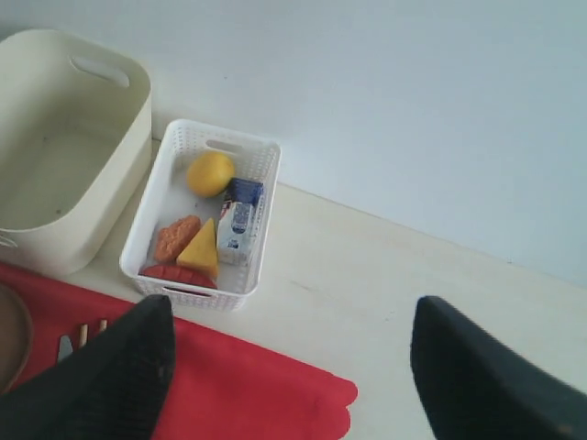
- Work out how far left or right the yellow cheese-like block at [198, 256] is from the claw. In inches, please. Just the number. Count left as positive.
= +4.3
- how far in front of the tool tip is the yellow cheese-like block at [198, 256], along the approach
In inches, please. Just the number.
= 15.3
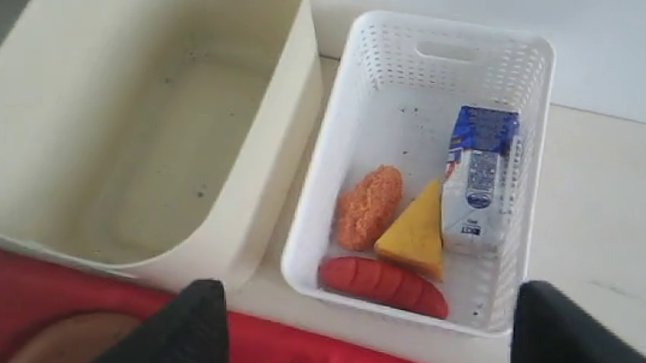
- Work out how far left or right the yellow cheese-like block at [412, 242] is from the claw. In inches, please. Just the number. Use signs: + is left.
= -1.3
- how far in front of the tool tip is the white lattice basket at [409, 70], along the approach
In inches, please. Just the number.
= 14.9
